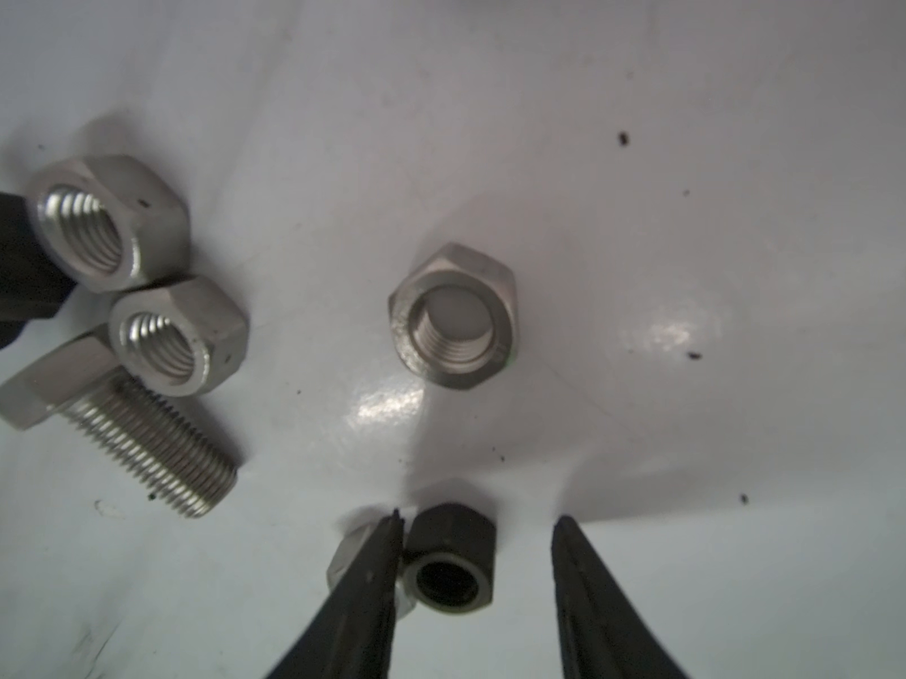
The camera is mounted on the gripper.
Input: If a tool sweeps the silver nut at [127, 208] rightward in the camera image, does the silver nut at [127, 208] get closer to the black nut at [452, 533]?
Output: yes
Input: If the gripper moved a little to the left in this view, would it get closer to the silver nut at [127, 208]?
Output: yes
